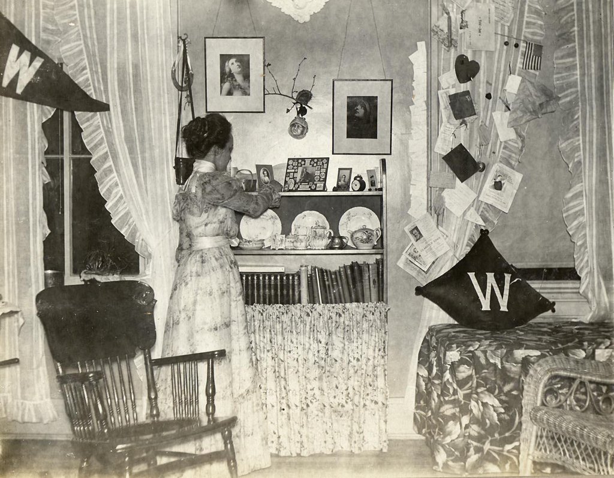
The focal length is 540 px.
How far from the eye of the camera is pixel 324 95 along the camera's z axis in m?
3.18

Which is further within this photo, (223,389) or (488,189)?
(488,189)

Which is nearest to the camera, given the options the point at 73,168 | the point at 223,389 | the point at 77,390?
the point at 77,390

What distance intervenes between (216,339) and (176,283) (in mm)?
362

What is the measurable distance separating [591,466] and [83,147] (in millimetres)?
3221

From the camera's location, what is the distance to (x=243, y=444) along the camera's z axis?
9.29ft

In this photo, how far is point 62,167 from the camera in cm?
320

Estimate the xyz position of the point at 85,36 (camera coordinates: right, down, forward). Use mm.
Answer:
(-1272, -1163, 3092)

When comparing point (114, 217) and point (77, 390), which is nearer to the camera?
point (77, 390)

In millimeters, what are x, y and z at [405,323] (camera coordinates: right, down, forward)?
(595, 513, 3268)

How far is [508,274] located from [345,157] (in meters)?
1.19

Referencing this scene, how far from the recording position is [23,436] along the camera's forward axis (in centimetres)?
310

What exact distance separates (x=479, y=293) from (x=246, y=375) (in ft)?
4.65

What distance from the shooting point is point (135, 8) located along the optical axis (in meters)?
3.10

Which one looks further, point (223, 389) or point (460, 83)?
point (460, 83)

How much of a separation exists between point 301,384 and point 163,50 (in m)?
2.09

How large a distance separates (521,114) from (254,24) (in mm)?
1663

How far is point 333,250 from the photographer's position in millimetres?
3113

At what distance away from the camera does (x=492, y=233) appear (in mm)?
3242

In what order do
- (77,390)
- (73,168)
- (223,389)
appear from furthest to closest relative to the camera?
(73,168) > (223,389) > (77,390)

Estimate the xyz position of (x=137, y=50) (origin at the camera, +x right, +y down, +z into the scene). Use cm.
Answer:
(-98, -109, 312)

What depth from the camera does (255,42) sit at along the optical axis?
3.12m

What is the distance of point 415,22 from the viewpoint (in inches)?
125
